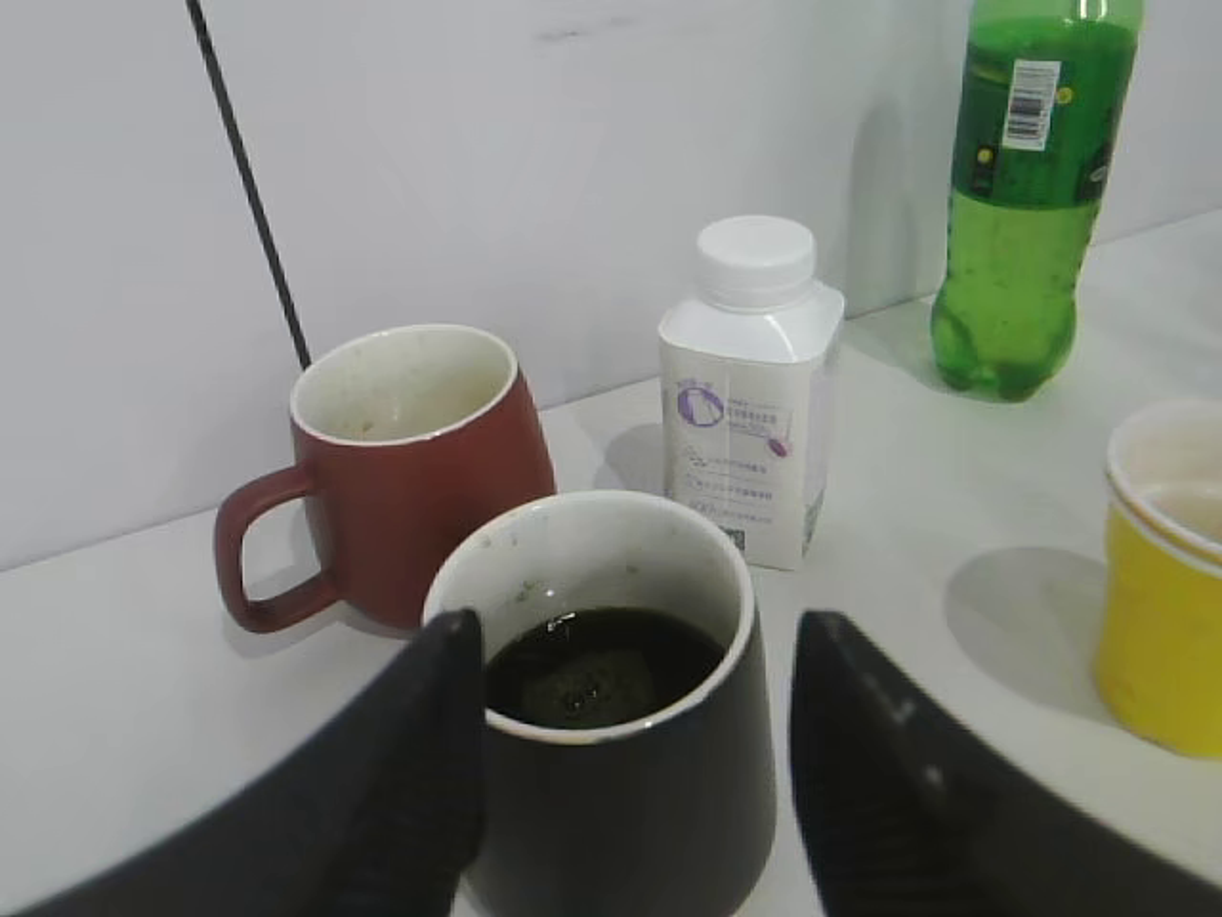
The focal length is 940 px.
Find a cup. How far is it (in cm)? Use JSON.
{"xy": [384, 392], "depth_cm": 35.6}
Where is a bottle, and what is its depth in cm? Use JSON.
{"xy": [1051, 62], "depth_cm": 34.7}
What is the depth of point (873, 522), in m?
0.36
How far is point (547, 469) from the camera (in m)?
0.34
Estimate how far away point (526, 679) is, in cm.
25.5
